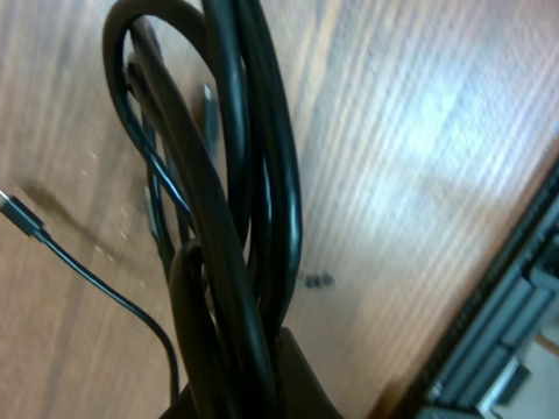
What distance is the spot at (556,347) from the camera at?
1374 mm.

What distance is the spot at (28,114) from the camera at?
210 mm.

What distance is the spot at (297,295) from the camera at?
290 mm.

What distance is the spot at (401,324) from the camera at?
318 mm.

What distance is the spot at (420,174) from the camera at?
267 mm.

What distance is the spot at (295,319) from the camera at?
299 mm.

